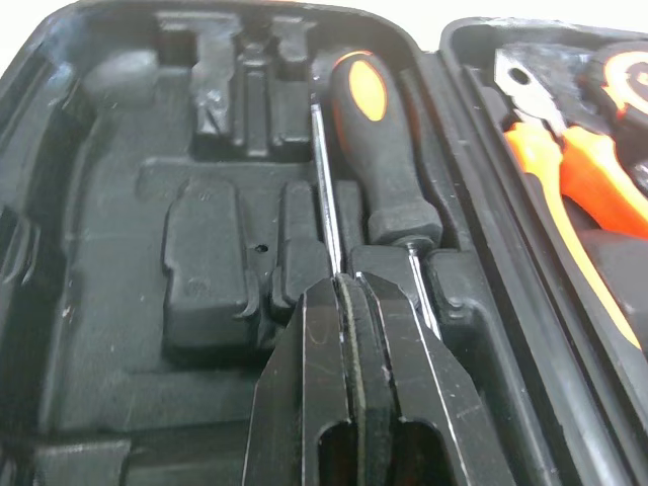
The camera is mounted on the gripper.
- viewer distance to the surface at 37,150: 5 inches
- the surface at 184,425 distance from the surface at 372,39: 6 inches
- distance camera to the surface at 498,304: 4 inches
